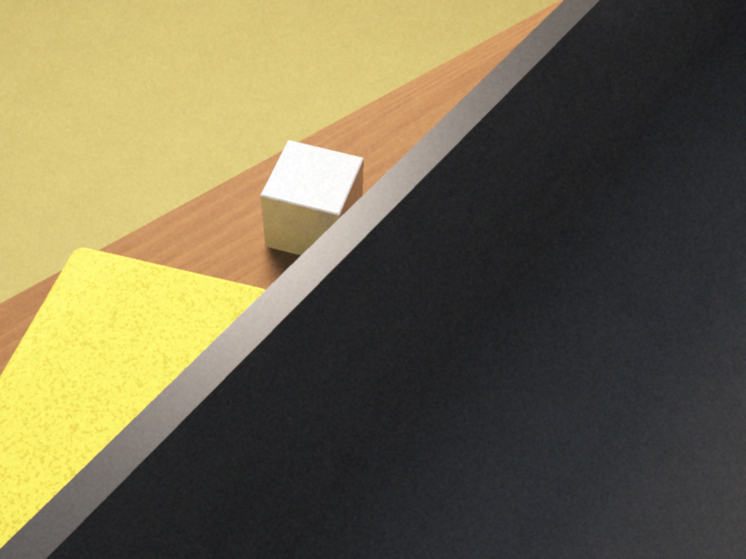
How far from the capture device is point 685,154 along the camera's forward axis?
1.309 feet

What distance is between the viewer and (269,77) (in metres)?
1.324

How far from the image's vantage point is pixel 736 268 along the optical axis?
36.3cm

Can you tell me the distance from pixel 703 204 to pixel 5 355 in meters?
0.263

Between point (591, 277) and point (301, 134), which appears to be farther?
point (301, 134)

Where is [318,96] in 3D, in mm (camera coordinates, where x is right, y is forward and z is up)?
(-72, 1304, 242)

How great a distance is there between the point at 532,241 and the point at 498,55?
0.419ft

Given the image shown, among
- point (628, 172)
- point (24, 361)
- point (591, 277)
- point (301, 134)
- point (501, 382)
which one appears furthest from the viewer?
point (301, 134)

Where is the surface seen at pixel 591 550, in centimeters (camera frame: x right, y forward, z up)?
(6.5, 29.6, -8.1)

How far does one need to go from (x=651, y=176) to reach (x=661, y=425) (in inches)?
4.44

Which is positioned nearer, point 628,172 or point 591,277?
point 591,277

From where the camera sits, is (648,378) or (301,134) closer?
(648,378)

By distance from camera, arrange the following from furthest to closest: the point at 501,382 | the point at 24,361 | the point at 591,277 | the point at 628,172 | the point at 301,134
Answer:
the point at 301,134, the point at 628,172, the point at 591,277, the point at 501,382, the point at 24,361

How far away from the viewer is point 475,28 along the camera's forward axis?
1399mm

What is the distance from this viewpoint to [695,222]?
37.7cm

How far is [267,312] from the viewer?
0.202 meters

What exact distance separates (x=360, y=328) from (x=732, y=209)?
20.2 cm

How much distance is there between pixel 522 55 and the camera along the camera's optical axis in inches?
9.99

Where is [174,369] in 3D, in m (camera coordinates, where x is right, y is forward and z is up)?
(-0.057, 0.286, -0.026)

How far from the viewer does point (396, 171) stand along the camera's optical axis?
22.7cm

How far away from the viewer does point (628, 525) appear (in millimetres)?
301

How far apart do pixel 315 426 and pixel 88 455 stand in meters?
0.066

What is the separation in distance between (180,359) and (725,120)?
25.4 centimetres
